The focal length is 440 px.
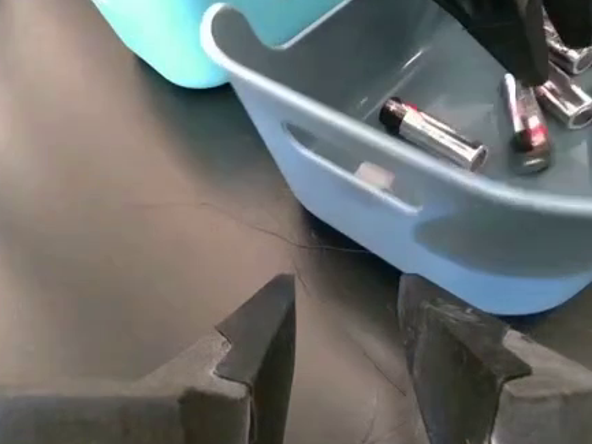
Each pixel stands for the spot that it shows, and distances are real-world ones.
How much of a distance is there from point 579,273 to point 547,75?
10.9 centimetres

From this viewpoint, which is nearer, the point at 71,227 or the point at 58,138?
the point at 71,227

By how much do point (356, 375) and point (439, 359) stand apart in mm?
76

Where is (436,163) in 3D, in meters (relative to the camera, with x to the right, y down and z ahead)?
(0.028, -0.012, 0.089)

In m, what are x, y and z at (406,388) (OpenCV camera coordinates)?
(0.036, 0.054, 0.144)

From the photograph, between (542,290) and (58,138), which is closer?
(542,290)

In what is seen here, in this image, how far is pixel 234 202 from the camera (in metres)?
0.204

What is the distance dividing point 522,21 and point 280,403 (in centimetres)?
15.6

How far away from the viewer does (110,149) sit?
244mm

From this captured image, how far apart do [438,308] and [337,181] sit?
5.9 cm

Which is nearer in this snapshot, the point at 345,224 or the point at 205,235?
the point at 345,224

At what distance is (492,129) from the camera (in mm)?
196

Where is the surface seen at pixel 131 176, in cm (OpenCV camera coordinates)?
(-8.5, -2.3, 22.8)

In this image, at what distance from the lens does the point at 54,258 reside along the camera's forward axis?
0.676 ft

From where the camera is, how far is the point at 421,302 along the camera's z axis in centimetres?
8.6

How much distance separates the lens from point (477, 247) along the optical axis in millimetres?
103

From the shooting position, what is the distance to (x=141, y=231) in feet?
0.672

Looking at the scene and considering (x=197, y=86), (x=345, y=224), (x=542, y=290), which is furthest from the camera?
(x=197, y=86)

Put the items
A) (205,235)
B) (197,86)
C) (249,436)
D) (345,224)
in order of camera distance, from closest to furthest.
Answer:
(249,436) → (345,224) → (205,235) → (197,86)

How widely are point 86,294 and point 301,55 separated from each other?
13.4 cm

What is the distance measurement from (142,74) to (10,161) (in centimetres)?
9.4

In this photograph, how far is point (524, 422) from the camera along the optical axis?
54mm

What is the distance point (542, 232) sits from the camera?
3.43 inches
